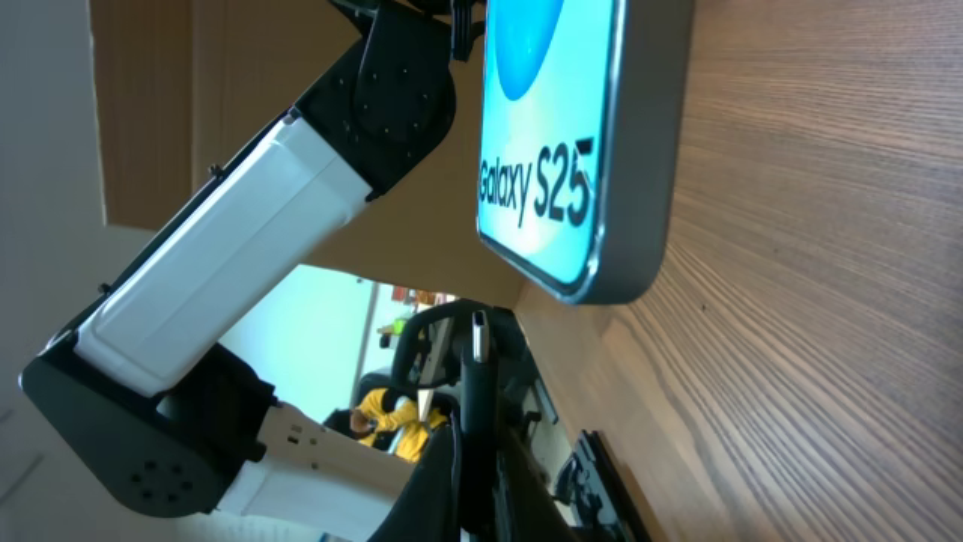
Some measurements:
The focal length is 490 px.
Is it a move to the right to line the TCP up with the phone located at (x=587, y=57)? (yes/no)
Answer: Yes.
